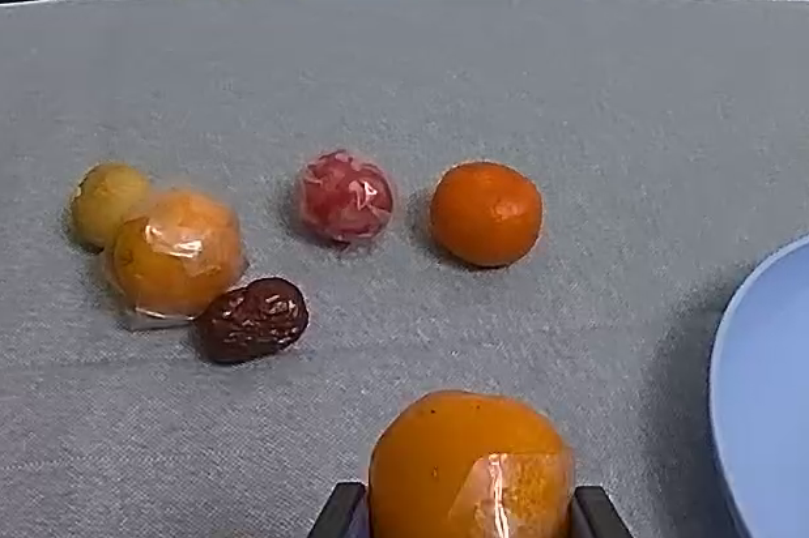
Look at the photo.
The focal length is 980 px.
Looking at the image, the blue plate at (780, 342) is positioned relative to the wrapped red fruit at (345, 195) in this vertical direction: down.
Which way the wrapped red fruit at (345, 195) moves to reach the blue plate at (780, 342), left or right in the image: right.
